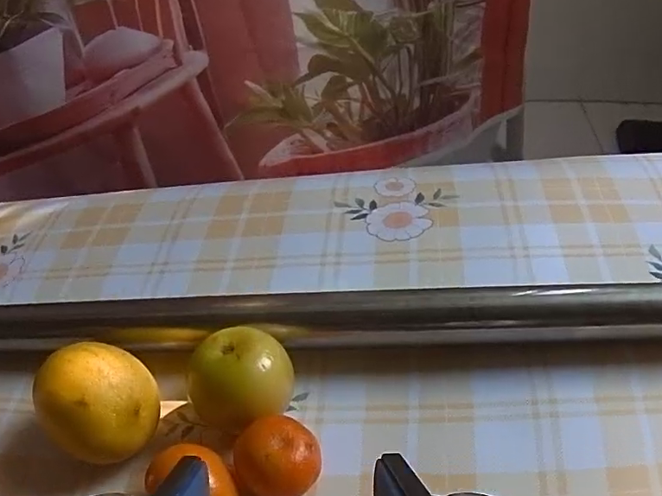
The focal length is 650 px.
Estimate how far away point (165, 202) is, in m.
0.436
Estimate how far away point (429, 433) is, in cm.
27.4
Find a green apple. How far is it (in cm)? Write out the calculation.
Location: (241, 378)
Endpoints: (188, 399), (287, 354)
Size in the image = √((287 − 188)² + (399 − 354)²) = 109 px
Actual size ≈ 4.7 cm
Depth = focal length × actual size ÷ size in the image = 650 × 4.7 ÷ 109 = 28.0 cm
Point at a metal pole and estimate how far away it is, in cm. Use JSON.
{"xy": [620, 311], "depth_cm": 26.9}
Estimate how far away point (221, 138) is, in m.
0.765
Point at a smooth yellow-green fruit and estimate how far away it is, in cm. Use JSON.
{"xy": [97, 405], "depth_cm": 26.0}
